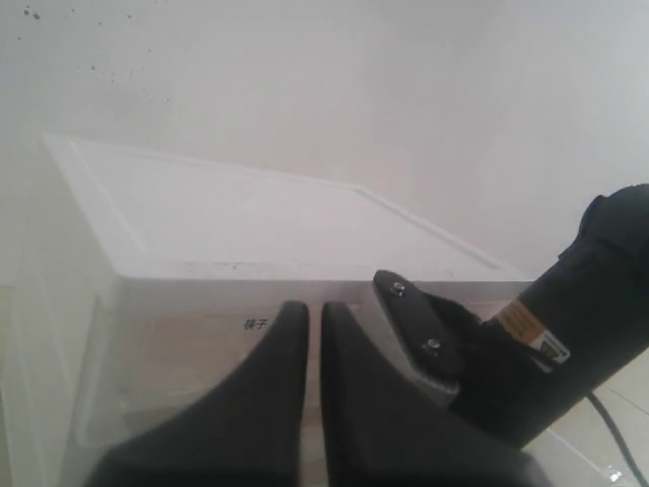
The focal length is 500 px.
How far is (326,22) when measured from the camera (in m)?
0.634

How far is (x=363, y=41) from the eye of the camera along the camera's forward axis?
2.187ft

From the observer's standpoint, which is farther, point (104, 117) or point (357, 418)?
point (104, 117)

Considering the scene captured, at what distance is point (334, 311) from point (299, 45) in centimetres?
57.9

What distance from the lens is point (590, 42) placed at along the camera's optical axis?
31.37 inches

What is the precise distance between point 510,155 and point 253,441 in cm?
84.1

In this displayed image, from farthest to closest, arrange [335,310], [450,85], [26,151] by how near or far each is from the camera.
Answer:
[450,85]
[26,151]
[335,310]

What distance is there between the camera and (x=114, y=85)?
0.552 m

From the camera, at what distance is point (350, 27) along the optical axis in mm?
652

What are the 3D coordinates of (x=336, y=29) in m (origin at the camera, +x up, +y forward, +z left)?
(0.245, 0.643, -0.017)

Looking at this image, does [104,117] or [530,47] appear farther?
[530,47]

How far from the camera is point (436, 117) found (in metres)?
0.759

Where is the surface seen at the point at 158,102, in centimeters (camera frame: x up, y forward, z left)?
(13.6, 57.8, 18.9)

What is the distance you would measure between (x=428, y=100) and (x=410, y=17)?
0.397ft

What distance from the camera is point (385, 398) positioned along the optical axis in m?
0.070

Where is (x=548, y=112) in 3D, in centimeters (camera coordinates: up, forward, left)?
(17.7, 81.8, -36.7)

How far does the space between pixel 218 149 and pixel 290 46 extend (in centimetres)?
15.7

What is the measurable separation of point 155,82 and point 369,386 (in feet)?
1.843

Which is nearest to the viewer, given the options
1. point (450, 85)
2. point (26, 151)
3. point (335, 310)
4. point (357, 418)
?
point (357, 418)

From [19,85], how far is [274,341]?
541mm

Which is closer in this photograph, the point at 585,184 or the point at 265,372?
the point at 265,372

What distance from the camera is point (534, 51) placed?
77.0cm

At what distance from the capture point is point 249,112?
63.2 centimetres
